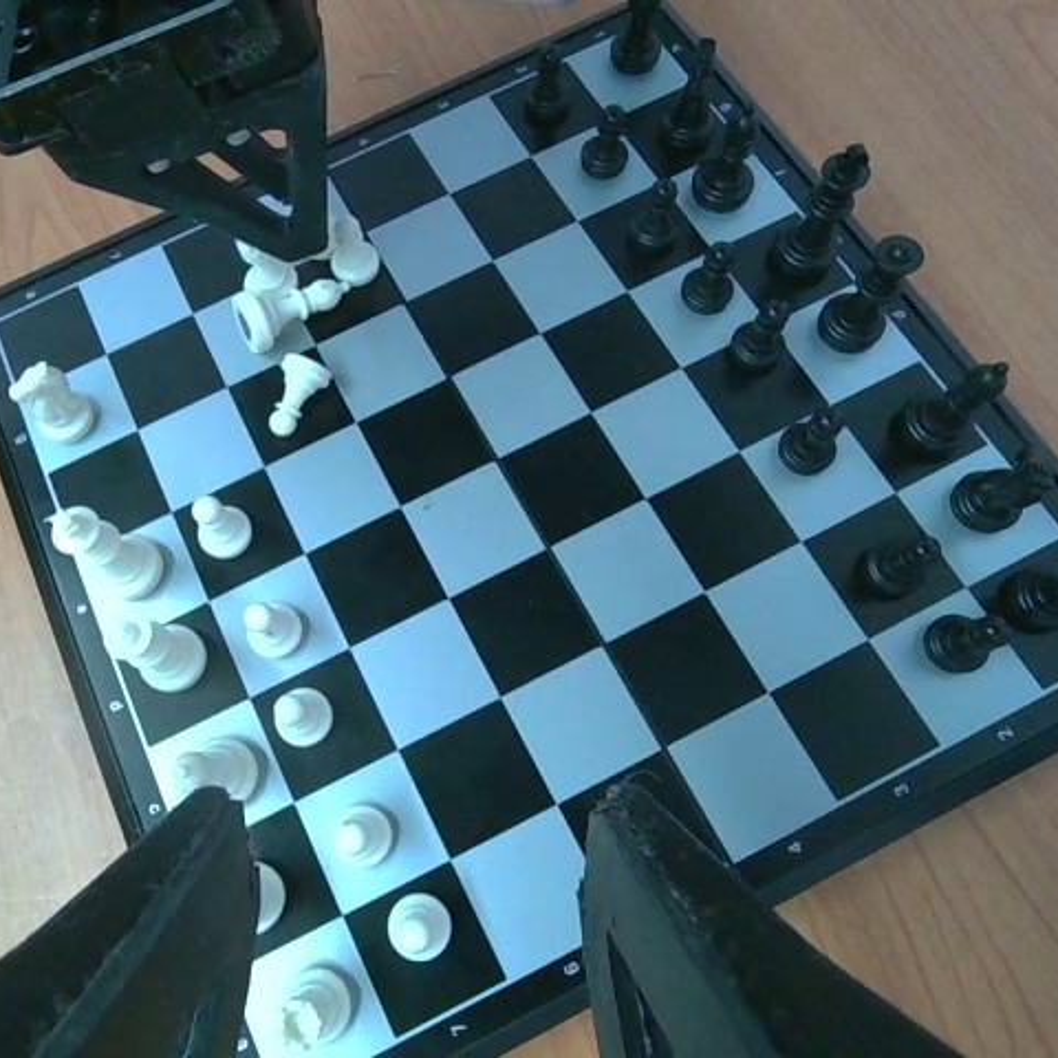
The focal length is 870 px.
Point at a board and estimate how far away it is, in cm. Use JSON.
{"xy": [461, 530], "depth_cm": 25.5}
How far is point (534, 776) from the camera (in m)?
0.23
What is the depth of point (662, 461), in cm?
25.6
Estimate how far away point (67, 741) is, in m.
0.26
